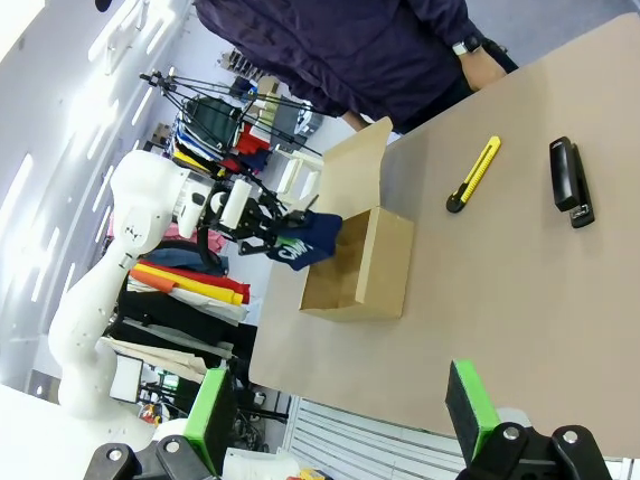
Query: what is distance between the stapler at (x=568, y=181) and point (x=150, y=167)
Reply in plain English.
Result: The distance separating the stapler at (x=568, y=181) and point (x=150, y=167) is roughly 63.1 cm.
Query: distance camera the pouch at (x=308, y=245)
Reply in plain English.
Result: The camera depth at the pouch at (x=308, y=245) is 72.5 cm.
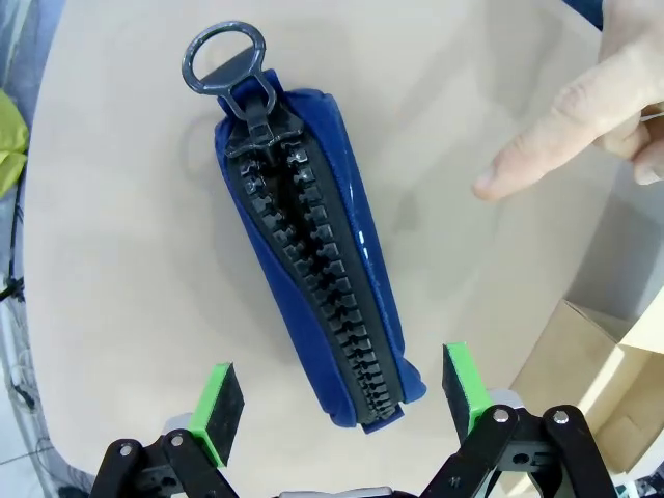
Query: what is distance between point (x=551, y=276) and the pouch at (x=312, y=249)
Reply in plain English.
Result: The distance separating point (x=551, y=276) and the pouch at (x=312, y=249) is roughly 24.6 cm.
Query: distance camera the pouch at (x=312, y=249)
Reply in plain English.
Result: The camera depth at the pouch at (x=312, y=249) is 15.7 cm.
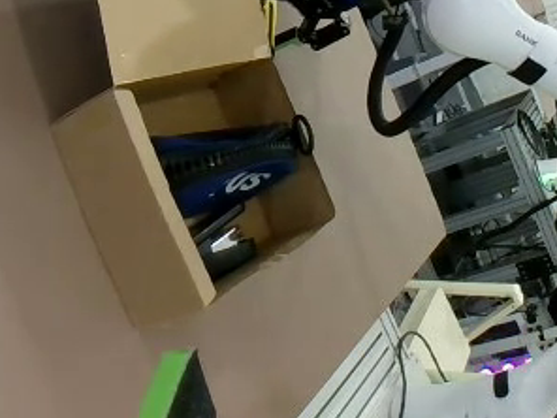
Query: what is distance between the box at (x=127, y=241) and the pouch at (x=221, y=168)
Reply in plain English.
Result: The distance separating the box at (x=127, y=241) and the pouch at (x=221, y=168) is roughly 9.8 cm.
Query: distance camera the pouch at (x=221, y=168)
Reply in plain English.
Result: The camera depth at the pouch at (x=221, y=168) is 56.2 cm.
